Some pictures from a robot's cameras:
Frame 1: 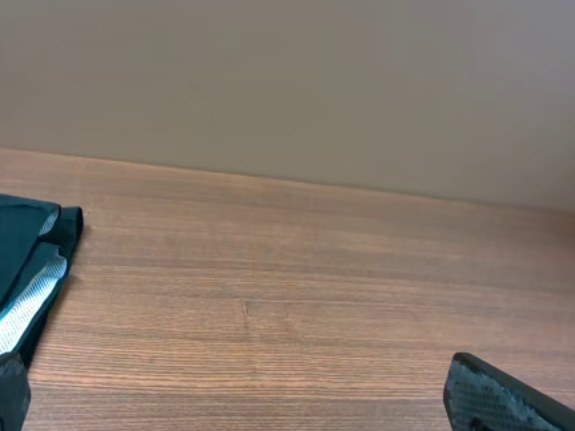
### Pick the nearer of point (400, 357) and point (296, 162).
Point (400, 357)

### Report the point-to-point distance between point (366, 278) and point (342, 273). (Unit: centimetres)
2.6 centimeters

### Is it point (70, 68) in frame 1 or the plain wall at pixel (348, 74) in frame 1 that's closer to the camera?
Point (70, 68) in frame 1

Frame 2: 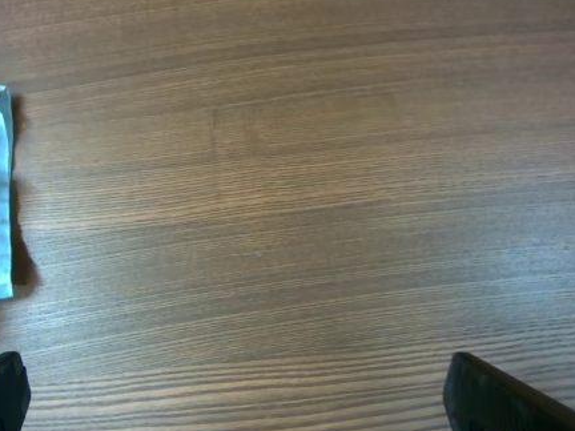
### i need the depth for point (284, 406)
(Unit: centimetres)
34.3 centimeters

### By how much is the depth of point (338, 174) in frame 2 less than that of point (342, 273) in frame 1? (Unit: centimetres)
7.1 centimeters

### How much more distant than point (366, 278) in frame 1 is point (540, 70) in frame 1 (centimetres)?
17.1 centimeters

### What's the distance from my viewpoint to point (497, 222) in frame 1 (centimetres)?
67.9 centimeters

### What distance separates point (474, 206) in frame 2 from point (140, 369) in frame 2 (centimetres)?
31.8 centimeters

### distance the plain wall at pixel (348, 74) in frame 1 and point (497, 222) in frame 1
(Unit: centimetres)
31.9 centimeters

